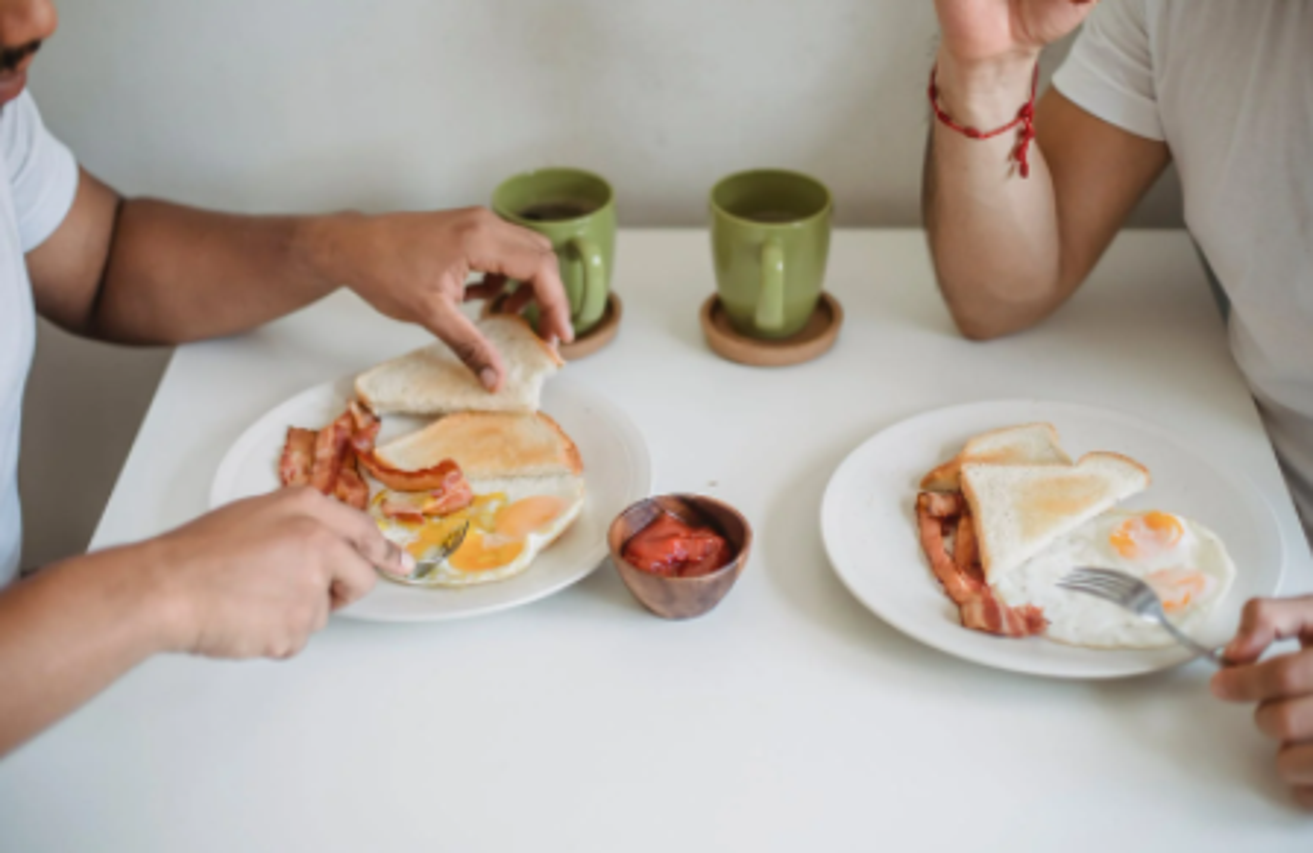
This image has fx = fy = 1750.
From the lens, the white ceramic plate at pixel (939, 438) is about 107 centimetres away.
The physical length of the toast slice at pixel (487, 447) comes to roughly 12 centimetres.
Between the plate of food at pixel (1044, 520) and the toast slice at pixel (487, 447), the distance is 34 centimetres.
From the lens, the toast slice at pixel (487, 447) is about 107 centimetres away.
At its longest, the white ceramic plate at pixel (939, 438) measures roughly 26 centimetres.
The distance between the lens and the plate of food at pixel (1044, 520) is 98 centimetres.
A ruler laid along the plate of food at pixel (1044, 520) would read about 26 centimetres.
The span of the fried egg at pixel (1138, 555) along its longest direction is 13 centimetres.
